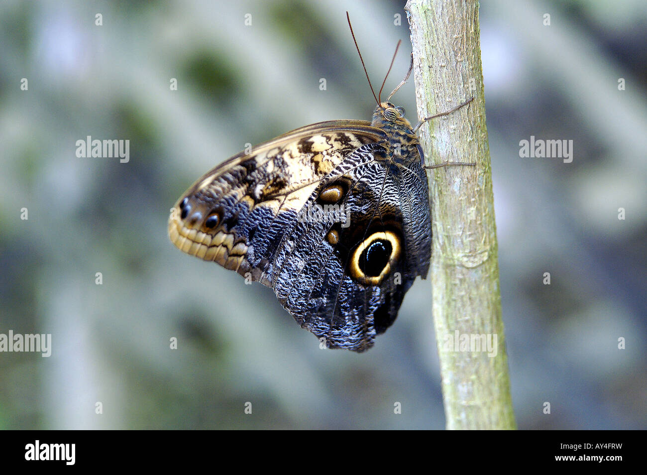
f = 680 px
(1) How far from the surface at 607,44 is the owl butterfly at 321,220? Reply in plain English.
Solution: distance from the owl butterfly at 321,220 to the surface at 607,44 is roughly 14.9 centimetres
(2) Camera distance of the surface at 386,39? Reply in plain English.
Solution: The surface at 386,39 is at a depth of 26.6 centimetres.
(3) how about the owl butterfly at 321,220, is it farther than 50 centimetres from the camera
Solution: no
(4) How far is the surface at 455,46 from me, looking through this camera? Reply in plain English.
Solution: In camera coordinates, the surface at 455,46 has a depth of 15.8 centimetres.
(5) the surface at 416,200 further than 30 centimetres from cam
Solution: no
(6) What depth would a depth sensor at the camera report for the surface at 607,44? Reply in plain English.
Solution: The z-distance from the camera to the surface at 607,44 is 26.8 centimetres.
